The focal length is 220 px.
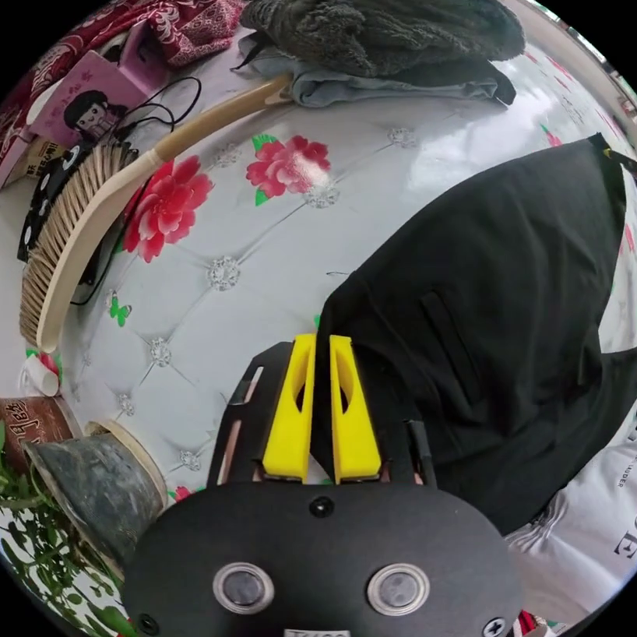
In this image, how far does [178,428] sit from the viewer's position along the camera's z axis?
8.52 inches

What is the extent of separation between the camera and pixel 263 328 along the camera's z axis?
0.665 feet

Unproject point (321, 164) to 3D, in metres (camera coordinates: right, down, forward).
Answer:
(0.001, -0.157, 0.195)

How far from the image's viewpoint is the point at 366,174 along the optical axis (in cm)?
19.2

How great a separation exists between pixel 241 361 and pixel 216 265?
0.327ft

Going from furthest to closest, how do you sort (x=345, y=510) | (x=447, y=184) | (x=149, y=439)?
(x=149, y=439) → (x=447, y=184) → (x=345, y=510)

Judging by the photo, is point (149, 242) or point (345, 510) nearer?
point (345, 510)

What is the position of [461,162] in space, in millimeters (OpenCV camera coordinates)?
(159, -182, 182)

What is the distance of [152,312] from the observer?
214mm

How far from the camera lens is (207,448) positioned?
0.213 m

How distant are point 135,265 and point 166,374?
14.1 cm

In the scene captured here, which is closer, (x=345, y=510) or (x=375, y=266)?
(x=345, y=510)

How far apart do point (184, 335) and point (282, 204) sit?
0.168m

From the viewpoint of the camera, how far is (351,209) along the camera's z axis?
194 millimetres

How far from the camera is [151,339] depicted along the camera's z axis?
0.707ft

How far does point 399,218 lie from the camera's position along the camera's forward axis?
190mm

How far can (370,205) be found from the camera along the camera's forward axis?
7.56 inches

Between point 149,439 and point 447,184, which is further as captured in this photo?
point 149,439

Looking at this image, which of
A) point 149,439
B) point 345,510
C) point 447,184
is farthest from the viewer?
point 149,439

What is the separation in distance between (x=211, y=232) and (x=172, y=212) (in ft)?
0.229

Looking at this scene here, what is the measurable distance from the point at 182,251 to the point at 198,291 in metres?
0.051

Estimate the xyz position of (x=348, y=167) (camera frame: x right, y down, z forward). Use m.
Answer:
(0.029, -0.154, 0.193)

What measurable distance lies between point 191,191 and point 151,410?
271 mm
